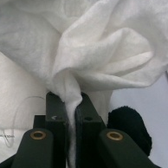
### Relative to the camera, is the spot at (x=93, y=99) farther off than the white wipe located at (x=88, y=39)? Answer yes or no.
yes

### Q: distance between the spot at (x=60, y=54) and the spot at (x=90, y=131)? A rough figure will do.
around 4 cm

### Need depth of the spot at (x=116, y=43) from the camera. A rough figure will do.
around 9 cm

